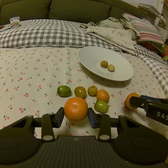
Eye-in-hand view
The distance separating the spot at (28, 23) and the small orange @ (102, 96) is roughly 76.8 cm.
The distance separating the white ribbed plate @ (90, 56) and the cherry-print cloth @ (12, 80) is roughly 29.1 cm.
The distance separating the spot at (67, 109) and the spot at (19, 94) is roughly 16.5 cm.
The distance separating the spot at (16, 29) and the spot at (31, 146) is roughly 59.4 cm.
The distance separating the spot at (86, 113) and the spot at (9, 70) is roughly 30.7 cm.
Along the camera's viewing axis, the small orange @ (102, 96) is 23.7 cm out.
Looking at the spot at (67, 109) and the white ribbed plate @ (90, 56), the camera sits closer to the spot at (67, 109).
